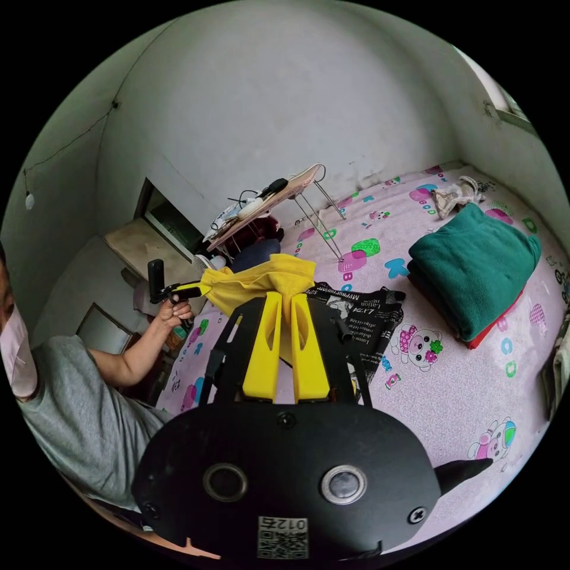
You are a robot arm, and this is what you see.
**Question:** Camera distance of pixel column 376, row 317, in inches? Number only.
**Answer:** 16.0

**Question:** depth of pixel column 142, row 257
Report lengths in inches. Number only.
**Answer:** 50.4

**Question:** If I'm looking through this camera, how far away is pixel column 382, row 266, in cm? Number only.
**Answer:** 50.6

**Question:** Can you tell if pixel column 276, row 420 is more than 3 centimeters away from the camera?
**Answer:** yes

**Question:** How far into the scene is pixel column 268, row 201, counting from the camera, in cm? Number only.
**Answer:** 55.1

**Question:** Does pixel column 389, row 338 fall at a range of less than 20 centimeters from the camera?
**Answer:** no

